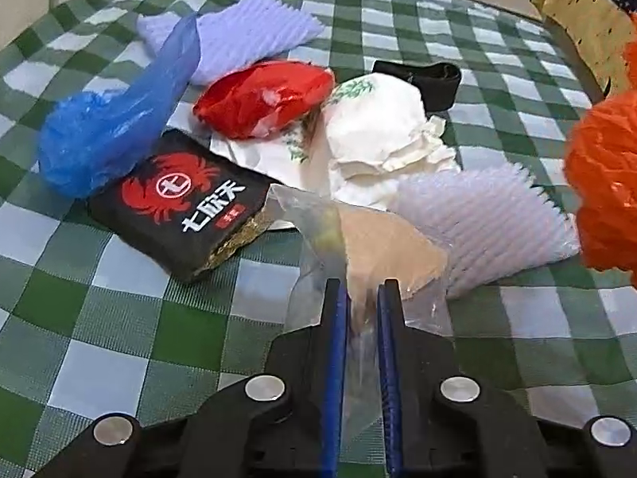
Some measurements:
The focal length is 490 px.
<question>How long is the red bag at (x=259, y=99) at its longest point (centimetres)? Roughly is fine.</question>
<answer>8</answer>
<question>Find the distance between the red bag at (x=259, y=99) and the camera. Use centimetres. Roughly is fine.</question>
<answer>25</answer>
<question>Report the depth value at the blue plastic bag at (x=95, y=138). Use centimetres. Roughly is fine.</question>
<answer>19</answer>
